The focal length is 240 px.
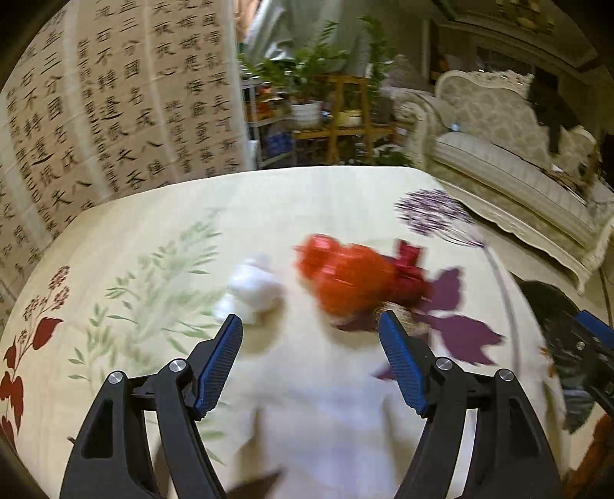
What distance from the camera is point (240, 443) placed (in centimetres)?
10.4

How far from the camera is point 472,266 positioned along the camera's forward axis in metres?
0.19

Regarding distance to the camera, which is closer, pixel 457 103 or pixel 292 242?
pixel 292 242

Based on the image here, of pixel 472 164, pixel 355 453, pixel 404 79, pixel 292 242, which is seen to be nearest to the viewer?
pixel 355 453

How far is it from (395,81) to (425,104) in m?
1.82

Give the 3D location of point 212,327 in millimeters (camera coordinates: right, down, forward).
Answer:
(-75, 54, 165)

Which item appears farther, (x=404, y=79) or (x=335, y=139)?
(x=404, y=79)

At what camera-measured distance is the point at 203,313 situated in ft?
0.57

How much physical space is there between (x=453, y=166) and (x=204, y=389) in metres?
1.57

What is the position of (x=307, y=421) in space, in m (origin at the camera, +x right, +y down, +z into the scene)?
(-0.001, 0.097, 0.115)

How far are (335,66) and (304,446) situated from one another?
1.66 metres

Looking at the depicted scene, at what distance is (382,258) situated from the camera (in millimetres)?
156

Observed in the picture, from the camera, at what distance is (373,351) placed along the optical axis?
0.481 ft

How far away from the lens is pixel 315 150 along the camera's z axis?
1276mm

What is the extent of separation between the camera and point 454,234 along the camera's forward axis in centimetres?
22.8

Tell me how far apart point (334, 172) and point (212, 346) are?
31.7cm

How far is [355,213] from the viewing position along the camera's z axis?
0.27 meters

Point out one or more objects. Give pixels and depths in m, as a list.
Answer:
- orange bag (345, 273): 0.149 m
- white wad (253, 288): 0.148 m
- cloth-covered table (307, 422): 0.115 m
- dark red scrap (411, 269): 0.161 m
